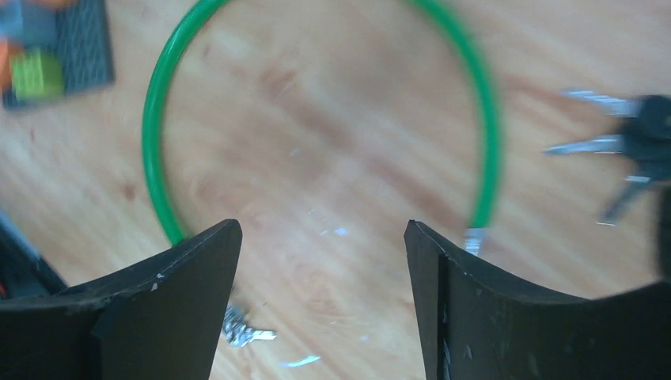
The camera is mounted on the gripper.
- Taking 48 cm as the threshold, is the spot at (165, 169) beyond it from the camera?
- No
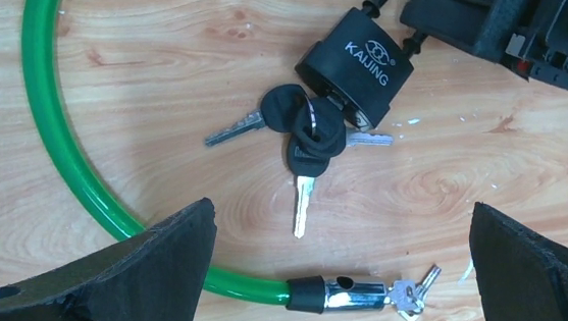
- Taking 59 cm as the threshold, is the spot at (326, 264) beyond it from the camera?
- No
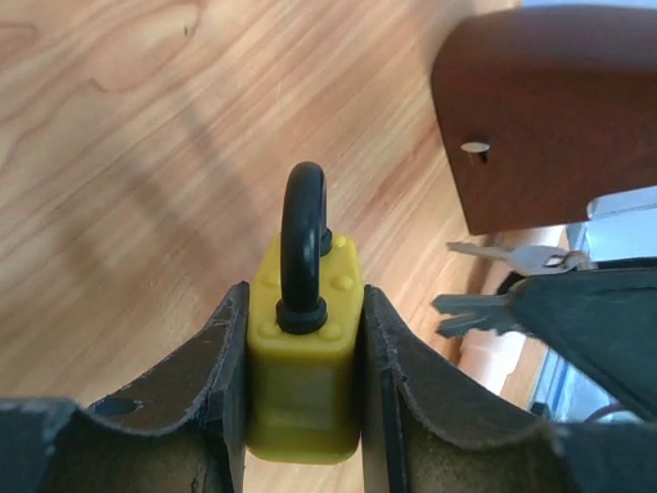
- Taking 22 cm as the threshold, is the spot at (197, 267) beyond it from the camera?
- No
